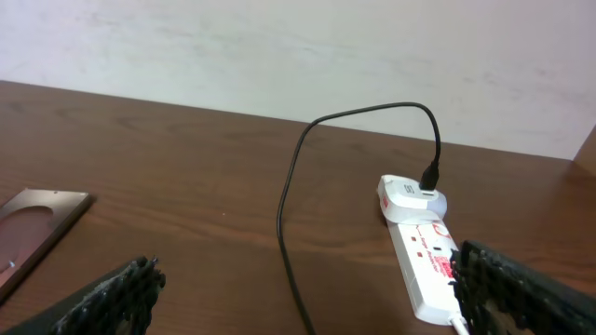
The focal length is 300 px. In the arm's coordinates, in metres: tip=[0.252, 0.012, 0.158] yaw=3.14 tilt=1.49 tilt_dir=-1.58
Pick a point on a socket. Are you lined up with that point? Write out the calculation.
Socket: pixel (428, 271)
Going straight down, the gripper lands: below the picture
Offset right in the picture ≈ 0.145 m
Offset up in the picture ≈ 0.137 m
Picture right, in the arm's axes = (cos(yaw), sin(yaw)) = (cos(3.14), sin(3.14)) = (-1.000, 0.002)
Picture up, in the arm's axes = (-sin(yaw), cos(yaw)) = (-0.002, -1.000)
Move = offset right × picture right + offset up × picture up = 0.145 × (-1.000, 0.002) + 0.137 × (-0.002, -1.000) = (-0.145, -0.137) m
Target = tip + move = (0.252, 0.012) + (-0.145, -0.137) = (0.107, -0.125) m
Length of the move = √((-0.145)² + (-0.137)²) = 0.199 m
Lined up (within 0.02 m)? 0.199 ≥ 0.02, so no
